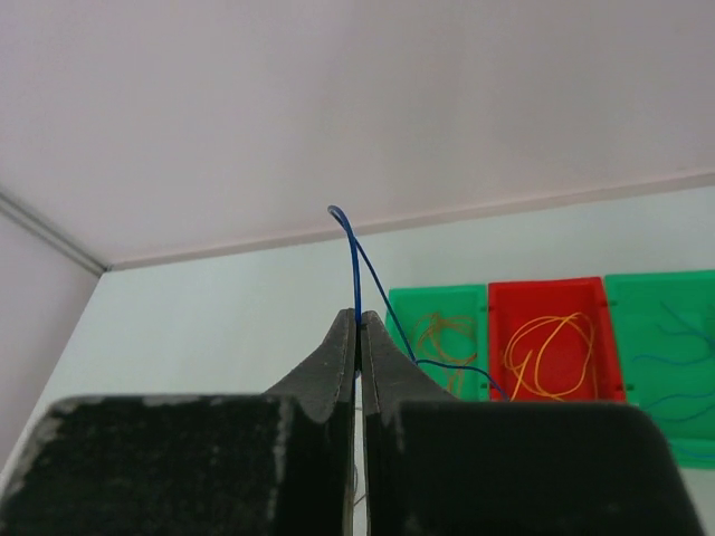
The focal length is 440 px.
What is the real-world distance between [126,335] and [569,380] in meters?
0.734

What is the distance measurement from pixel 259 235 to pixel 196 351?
0.768 feet

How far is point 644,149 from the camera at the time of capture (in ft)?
1.853

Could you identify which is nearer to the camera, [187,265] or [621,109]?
[621,109]

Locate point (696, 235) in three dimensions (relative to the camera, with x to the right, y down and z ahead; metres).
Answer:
(0.414, -0.044, 0.535)

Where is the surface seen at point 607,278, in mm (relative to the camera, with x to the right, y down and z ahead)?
(259, 8, 459)

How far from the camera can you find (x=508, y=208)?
660 millimetres

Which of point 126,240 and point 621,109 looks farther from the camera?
point 126,240

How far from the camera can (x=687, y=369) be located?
0.455 m

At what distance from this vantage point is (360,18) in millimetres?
468

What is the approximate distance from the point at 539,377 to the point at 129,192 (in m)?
0.704

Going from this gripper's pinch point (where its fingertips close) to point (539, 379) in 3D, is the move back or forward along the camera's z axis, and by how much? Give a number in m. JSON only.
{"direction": "forward", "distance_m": 0.351}

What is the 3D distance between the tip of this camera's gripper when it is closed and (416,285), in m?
0.496

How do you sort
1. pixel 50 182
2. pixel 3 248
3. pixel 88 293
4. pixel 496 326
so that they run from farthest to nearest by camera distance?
pixel 88 293
pixel 3 248
pixel 50 182
pixel 496 326

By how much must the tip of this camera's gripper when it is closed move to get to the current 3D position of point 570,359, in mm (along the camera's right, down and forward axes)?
(241, 85, 352)

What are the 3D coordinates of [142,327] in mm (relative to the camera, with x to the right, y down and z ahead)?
(-403, 104, 795)

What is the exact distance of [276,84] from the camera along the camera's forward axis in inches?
21.45

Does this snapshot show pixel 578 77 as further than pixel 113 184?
No

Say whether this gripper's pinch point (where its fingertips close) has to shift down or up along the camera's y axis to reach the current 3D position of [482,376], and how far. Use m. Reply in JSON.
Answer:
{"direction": "down", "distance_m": 0.093}

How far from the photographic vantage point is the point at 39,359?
33.16 inches

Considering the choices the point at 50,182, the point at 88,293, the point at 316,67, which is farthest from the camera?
the point at 88,293

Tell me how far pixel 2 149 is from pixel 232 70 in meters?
0.449

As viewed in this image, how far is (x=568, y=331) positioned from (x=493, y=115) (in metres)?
0.281

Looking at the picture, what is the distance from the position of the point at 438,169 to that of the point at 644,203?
0.919ft

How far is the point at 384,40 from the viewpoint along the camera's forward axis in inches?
19.08

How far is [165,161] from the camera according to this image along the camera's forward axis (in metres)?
0.676

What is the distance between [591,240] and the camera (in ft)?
1.906
